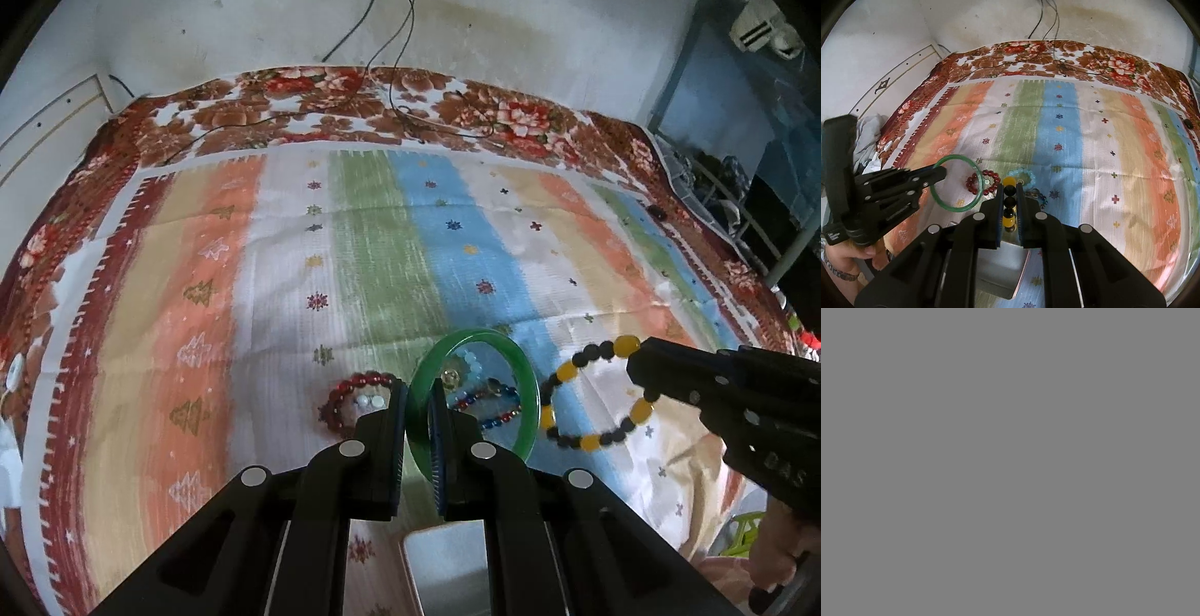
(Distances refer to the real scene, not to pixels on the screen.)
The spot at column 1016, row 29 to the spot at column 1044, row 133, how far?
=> about 0.853 m
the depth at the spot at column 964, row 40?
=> about 0.850 m
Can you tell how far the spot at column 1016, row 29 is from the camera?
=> about 0.712 m
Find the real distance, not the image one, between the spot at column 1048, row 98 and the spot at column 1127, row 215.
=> about 0.426 m
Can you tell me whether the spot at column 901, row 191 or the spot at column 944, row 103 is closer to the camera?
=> the spot at column 901, row 191
